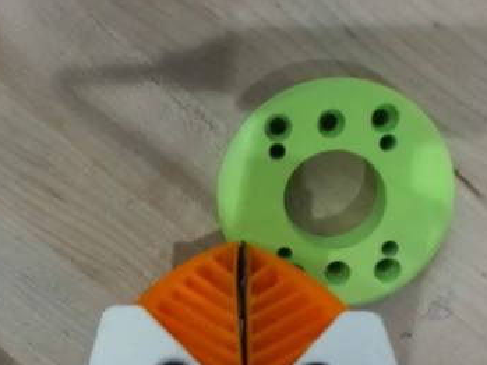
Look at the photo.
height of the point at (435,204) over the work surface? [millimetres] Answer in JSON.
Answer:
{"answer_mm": 19}
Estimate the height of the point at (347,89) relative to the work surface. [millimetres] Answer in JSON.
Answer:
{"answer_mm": 19}
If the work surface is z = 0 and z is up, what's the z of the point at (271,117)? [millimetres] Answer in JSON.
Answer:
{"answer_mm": 18}
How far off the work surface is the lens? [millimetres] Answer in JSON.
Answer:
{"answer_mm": 211}
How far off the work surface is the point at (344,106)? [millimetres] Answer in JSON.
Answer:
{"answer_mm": 20}
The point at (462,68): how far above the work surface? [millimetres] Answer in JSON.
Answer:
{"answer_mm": 0}
